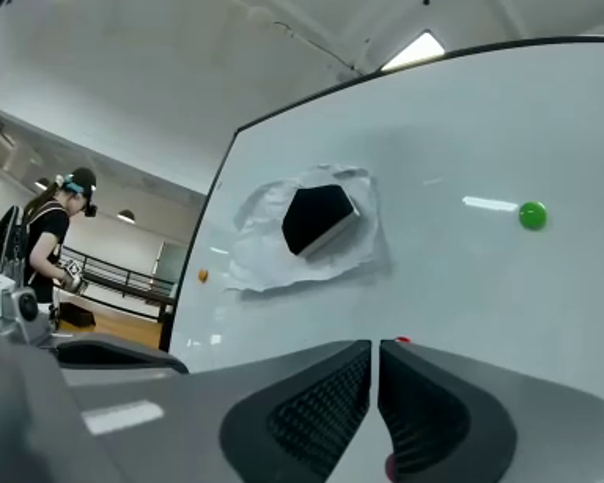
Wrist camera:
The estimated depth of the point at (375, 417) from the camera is 226 mm.
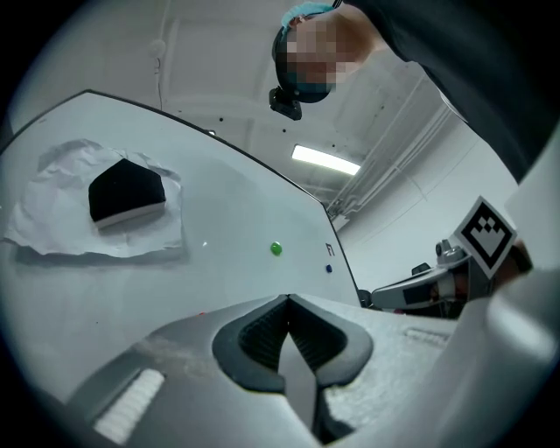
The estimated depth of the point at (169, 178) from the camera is 186 mm.
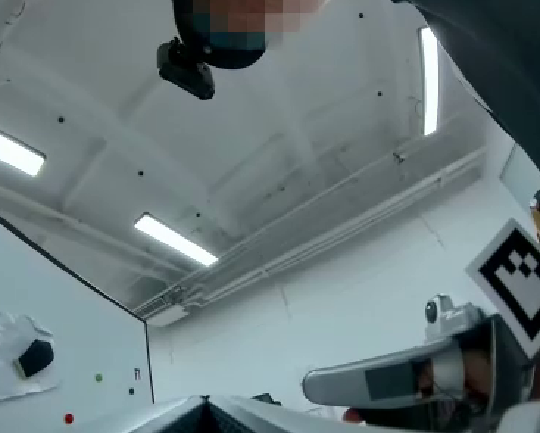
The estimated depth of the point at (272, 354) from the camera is 3125 mm.
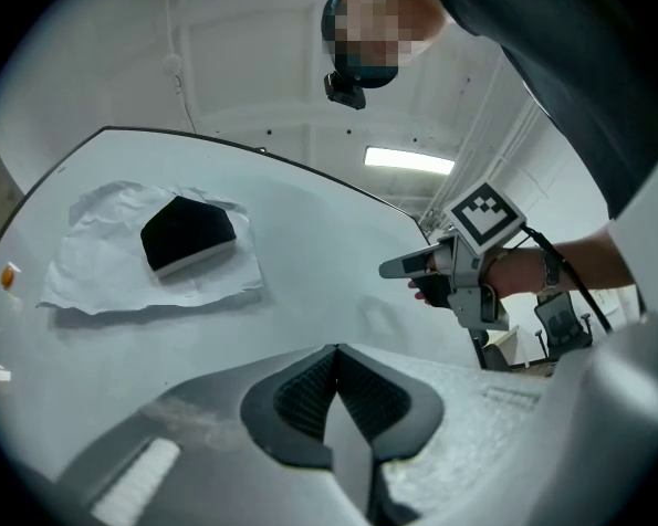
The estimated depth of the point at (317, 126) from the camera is 1857 mm.
